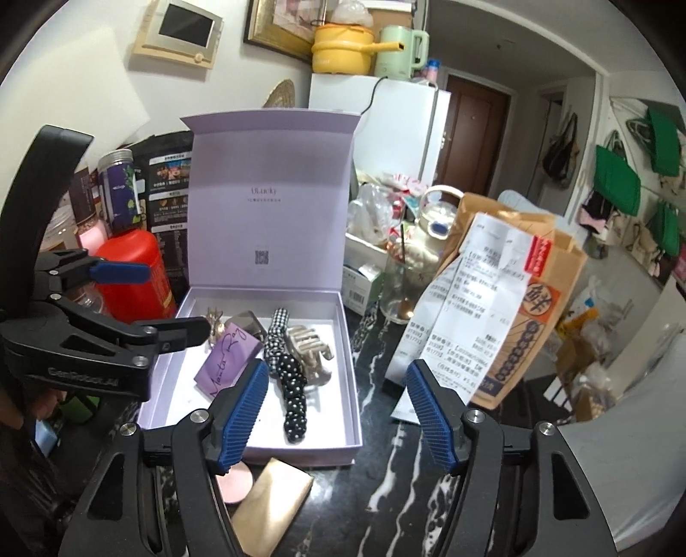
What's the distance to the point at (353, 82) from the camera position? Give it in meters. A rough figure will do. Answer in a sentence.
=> The depth of the point at (353, 82) is 0.72 meters.
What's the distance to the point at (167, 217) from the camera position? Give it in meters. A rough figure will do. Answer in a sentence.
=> The depth of the point at (167, 217) is 0.32 meters.
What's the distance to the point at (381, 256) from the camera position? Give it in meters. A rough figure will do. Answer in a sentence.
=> The depth of the point at (381, 256) is 0.39 meters.
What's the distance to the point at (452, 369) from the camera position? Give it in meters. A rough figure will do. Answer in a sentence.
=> The depth of the point at (452, 369) is 0.26 meters.
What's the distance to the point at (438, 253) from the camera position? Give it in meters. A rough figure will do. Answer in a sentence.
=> The depth of the point at (438, 253) is 0.42 meters.
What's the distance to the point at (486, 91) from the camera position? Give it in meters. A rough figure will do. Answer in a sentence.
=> The depth of the point at (486, 91) is 2.33 meters.
